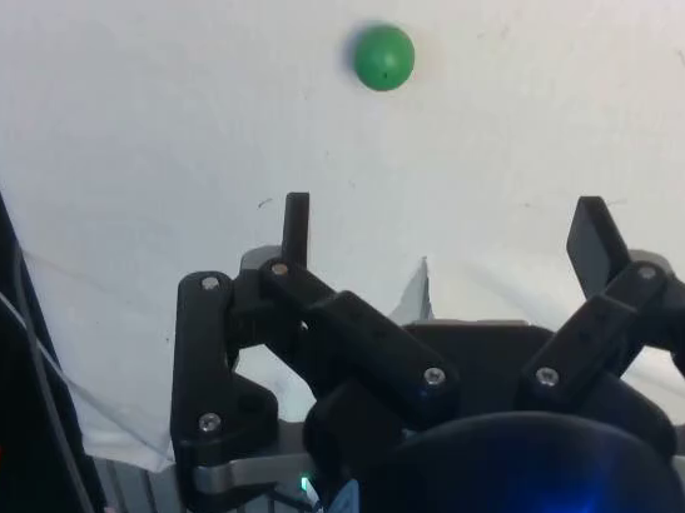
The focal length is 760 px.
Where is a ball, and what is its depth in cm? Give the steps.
Pixel: (385, 56)
Edges: (355, 58), (413, 58)
Size in pixels = 413 - 355 = 58 px
Physical size ≈ 4.0 cm
Distance from the camera = focal length · physical size / size in pixels = 760 · 4.0 / 58 = 52.4 cm
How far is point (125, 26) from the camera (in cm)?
54.8
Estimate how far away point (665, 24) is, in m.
0.532
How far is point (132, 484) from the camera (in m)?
1.006
